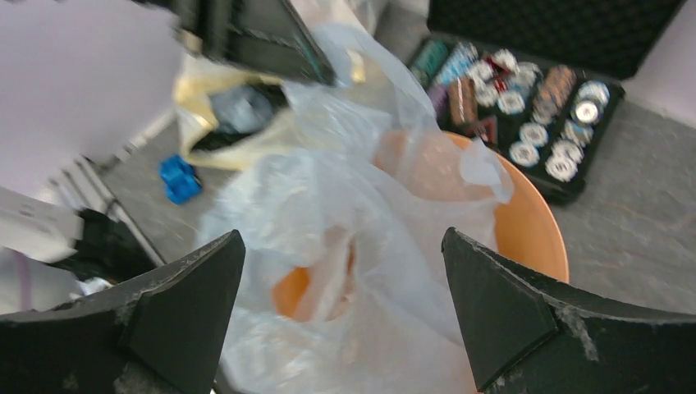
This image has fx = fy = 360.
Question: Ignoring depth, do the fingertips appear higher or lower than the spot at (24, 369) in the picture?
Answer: Higher

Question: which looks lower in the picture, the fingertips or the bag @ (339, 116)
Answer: The fingertips

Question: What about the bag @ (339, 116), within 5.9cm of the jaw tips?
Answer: No

